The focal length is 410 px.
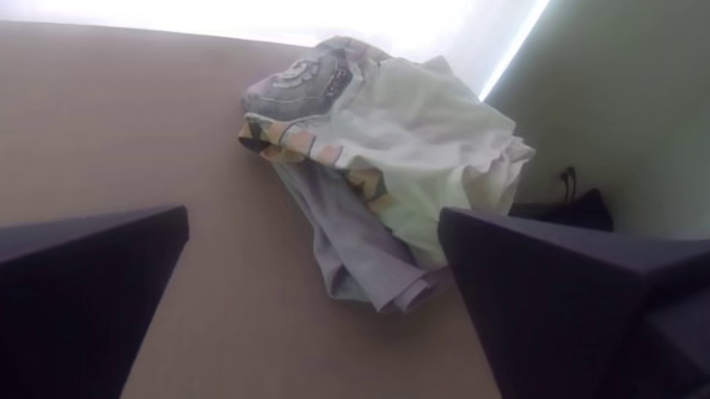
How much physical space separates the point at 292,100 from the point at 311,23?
1.349 feet

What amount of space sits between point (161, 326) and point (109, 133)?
22.2 centimetres

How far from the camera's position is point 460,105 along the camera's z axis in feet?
1.361

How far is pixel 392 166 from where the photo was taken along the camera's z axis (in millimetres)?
347

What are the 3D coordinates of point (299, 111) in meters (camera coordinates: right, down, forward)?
(-0.054, -0.085, 0.392)

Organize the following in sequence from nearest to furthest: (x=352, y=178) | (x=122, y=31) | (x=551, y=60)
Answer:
(x=352, y=178) < (x=122, y=31) < (x=551, y=60)

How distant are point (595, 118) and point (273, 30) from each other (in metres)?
0.993

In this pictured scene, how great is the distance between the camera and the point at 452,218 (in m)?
0.104

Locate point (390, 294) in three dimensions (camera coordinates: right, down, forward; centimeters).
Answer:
(3.0, 8.0, 33.6)

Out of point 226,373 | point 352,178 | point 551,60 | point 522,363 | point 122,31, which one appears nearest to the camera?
point 522,363

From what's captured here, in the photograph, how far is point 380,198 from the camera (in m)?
0.375

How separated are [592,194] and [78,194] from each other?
172.3 centimetres

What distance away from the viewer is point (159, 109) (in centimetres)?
42.6

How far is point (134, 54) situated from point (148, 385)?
0.400 m

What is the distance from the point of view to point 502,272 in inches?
3.24

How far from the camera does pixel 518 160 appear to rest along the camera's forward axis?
15.39 inches

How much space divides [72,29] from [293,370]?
0.522m

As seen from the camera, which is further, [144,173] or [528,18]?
[528,18]

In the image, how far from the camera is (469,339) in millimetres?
396

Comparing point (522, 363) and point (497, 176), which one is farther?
point (497, 176)

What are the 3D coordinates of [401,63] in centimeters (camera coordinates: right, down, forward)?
(5.2, -14.5, 42.7)

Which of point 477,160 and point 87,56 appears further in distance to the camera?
point 87,56

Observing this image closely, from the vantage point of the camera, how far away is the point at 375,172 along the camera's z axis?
0.358m
